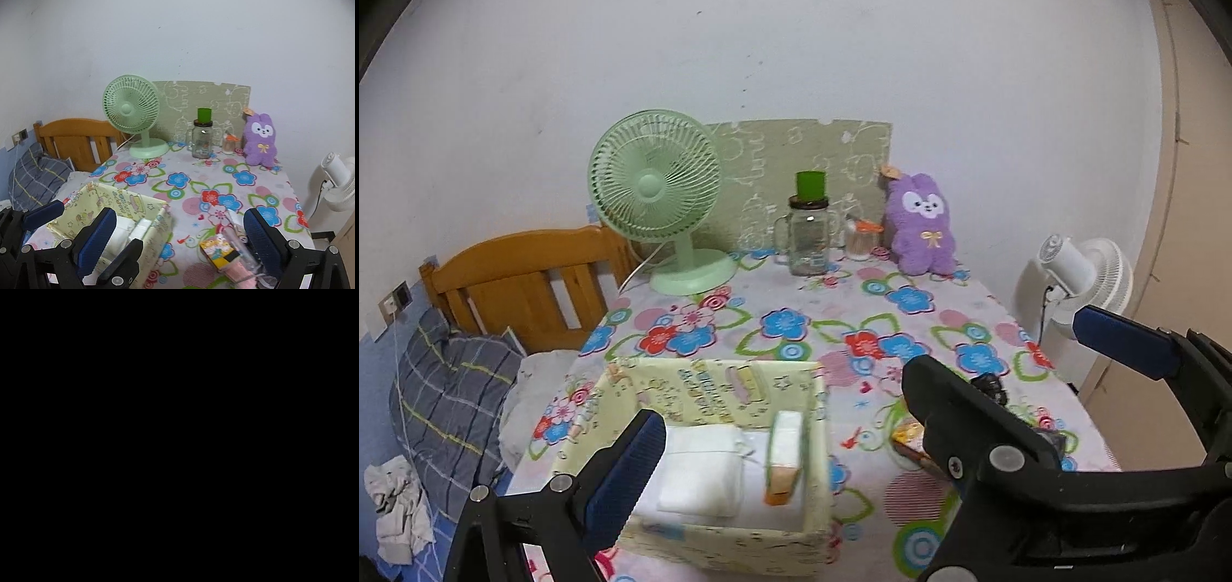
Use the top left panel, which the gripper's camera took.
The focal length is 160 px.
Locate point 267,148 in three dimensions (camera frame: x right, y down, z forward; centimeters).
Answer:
(33.7, 0.6, 54.6)

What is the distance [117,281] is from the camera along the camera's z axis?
0.203 feet

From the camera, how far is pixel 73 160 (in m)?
0.983

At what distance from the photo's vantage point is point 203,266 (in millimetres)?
240

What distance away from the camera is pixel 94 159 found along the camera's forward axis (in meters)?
0.955

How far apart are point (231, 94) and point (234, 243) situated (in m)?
0.568

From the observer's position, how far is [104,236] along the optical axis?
85mm

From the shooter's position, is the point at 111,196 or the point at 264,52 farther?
the point at 264,52

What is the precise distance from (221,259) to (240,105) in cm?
59.3

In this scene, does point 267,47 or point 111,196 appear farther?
point 267,47

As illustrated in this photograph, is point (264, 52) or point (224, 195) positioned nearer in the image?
point (224, 195)

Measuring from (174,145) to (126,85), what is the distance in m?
0.359

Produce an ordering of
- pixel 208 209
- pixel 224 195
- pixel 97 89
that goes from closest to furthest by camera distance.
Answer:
pixel 208 209 → pixel 224 195 → pixel 97 89

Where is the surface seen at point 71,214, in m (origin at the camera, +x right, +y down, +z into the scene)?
(-0.226, 0.140, 0.268)

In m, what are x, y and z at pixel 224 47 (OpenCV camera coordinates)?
(0.188, -0.402, 0.566)

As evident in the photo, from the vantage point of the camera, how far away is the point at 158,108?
0.537m

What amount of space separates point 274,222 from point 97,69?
981 millimetres

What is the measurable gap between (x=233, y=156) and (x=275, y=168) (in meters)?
0.182

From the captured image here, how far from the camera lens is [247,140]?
605 mm

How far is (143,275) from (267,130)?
61.3 centimetres

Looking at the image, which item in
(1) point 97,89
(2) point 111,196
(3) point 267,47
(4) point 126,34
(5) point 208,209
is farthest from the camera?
(1) point 97,89

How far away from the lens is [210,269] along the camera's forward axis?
233 millimetres

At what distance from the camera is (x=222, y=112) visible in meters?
0.679
